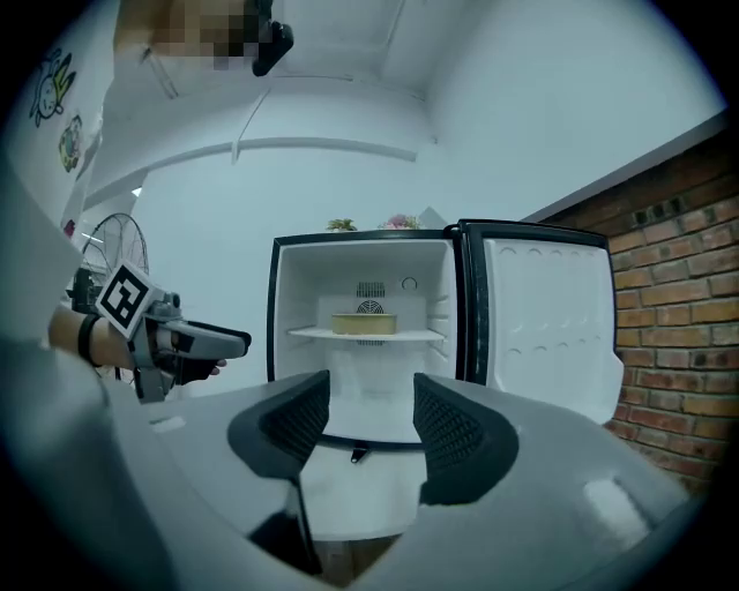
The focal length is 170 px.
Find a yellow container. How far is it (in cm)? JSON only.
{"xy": [342, 323], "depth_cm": 39.2}
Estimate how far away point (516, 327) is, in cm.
23.5
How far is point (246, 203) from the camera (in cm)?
79.2
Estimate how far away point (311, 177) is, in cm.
88.0
